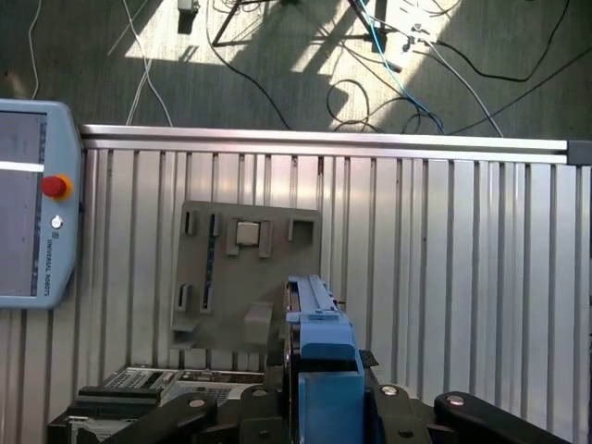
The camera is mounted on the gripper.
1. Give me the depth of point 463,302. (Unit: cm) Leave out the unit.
55.5
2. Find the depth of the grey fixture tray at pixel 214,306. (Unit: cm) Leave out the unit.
53.9
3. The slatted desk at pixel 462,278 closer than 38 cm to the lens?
No.
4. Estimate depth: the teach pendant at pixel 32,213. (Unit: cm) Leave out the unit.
51.7
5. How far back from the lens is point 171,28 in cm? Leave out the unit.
140.6
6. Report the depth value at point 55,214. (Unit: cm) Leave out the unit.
51.5
